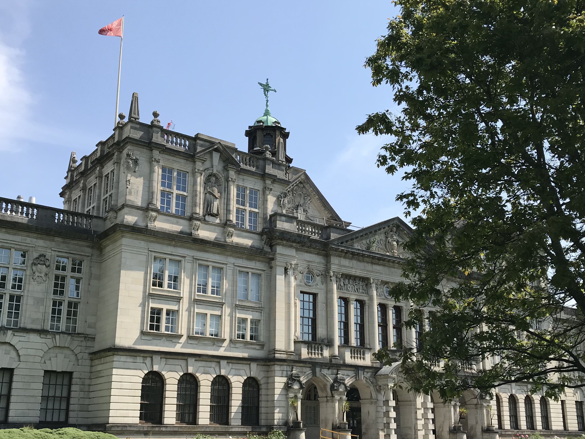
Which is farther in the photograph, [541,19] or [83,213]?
[83,213]

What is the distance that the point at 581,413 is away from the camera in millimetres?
53913

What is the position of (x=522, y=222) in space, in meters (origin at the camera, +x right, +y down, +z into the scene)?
(6.28, 0.09, 17.00)

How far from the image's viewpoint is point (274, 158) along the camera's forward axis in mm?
42566

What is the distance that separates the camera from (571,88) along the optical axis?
1541 cm

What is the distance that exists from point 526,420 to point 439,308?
1406cm

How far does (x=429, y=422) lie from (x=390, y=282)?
9800mm

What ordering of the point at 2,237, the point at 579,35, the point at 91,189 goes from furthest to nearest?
the point at 91,189, the point at 2,237, the point at 579,35

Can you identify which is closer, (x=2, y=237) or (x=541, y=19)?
(x=541, y=19)

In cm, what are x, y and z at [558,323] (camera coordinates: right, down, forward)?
(1863, 727, 4328)

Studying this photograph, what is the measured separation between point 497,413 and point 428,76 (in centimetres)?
3853

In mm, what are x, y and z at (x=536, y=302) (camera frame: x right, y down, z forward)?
(6970, 2371, 17725)

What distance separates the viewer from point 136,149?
1436 inches

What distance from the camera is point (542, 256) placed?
54.2ft

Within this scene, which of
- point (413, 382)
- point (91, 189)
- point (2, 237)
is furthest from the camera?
point (91, 189)

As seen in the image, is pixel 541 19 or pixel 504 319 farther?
pixel 504 319

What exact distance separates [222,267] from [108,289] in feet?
22.3

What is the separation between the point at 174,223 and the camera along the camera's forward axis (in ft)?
120

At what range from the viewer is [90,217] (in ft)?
120

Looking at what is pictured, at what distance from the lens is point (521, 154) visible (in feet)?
57.1

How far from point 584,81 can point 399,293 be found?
7.60 m

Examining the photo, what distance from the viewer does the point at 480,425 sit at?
145 feet

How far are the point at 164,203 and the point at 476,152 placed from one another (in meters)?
24.0
